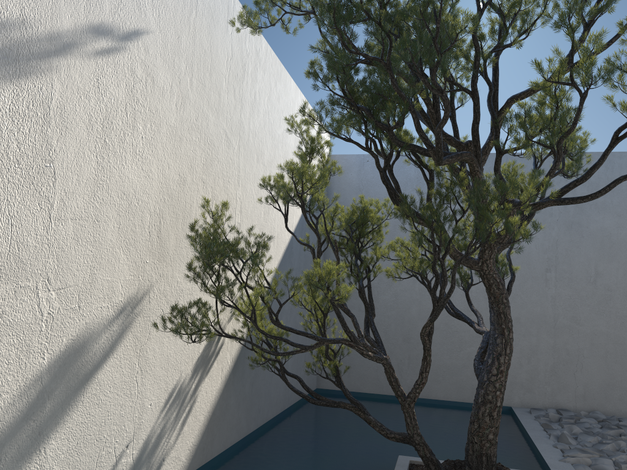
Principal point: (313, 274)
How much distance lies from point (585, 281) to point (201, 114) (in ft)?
14.6

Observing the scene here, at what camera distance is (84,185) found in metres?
2.15

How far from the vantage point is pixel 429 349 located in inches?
120

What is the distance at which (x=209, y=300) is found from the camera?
10.9ft

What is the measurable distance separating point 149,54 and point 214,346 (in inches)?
68.6

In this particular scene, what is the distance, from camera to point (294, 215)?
510 cm

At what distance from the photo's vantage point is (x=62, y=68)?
2.00m

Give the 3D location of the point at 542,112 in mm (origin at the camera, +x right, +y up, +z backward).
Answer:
(1041, 733, -2458)

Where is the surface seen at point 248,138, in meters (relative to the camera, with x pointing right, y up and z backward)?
(-0.46, 0.97, -3.86)

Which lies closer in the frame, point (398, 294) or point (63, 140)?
point (63, 140)

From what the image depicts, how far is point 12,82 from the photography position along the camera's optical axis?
1778 mm

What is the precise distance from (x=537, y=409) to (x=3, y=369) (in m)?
5.12

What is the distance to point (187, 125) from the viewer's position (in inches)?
117

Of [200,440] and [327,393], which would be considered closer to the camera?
[200,440]

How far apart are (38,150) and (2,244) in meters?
0.37

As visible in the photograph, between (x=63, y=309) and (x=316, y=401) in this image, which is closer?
(x=63, y=309)

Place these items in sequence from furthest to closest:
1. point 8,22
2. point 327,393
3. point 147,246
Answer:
point 327,393
point 147,246
point 8,22

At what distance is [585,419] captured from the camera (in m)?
5.19

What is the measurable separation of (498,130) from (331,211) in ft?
3.60

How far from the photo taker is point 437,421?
5127 mm

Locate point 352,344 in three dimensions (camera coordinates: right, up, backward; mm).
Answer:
(213, -384, -2974)

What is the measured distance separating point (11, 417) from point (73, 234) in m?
0.70

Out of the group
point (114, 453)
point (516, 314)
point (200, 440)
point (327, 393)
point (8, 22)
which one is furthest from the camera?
point (327, 393)
